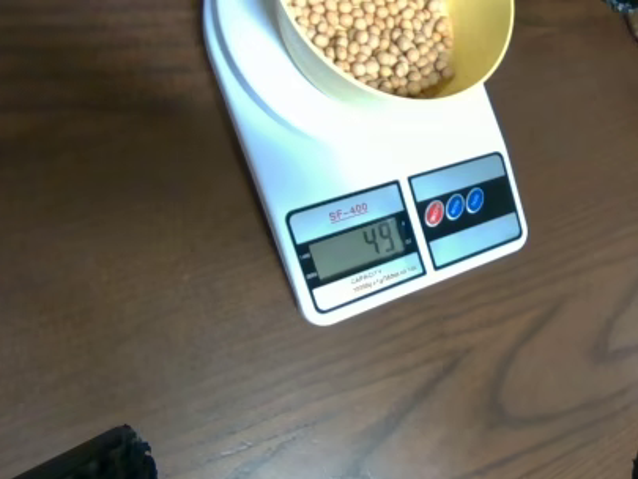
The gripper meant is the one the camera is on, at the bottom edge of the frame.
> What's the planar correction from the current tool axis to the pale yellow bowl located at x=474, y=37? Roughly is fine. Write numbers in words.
right by four centimetres and up by seven centimetres
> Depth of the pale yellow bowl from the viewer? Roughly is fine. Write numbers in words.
twenty-seven centimetres
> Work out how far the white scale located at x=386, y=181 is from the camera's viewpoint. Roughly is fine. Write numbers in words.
twenty-nine centimetres
